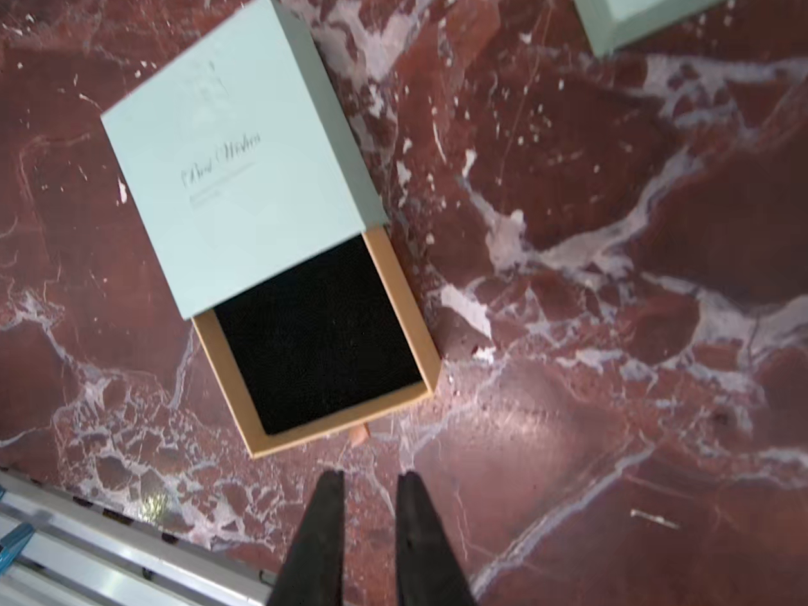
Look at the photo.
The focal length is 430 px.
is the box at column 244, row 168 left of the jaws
yes
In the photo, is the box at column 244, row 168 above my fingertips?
yes
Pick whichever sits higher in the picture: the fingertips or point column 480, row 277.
point column 480, row 277
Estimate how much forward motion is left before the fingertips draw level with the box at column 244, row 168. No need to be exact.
~4 in
